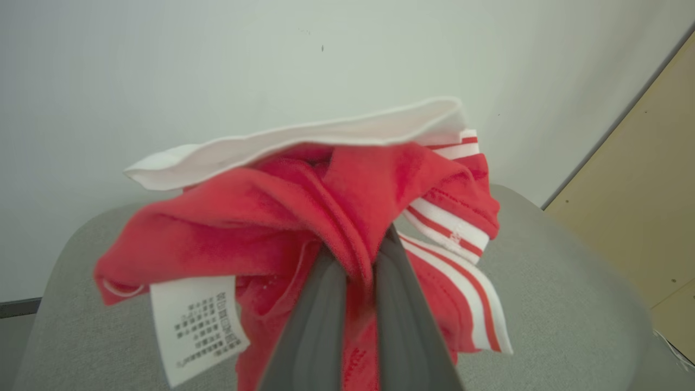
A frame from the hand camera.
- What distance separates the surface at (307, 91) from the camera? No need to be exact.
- About 409 millimeters.
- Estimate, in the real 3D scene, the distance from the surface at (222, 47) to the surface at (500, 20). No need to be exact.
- About 414 millimeters.
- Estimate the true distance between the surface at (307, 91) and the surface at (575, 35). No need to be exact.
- About 508 millimeters.
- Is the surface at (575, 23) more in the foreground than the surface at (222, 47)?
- No.
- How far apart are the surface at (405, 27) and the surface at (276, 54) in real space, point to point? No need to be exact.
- About 188 millimeters.
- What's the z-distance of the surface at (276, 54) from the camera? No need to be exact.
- About 361 millimeters.
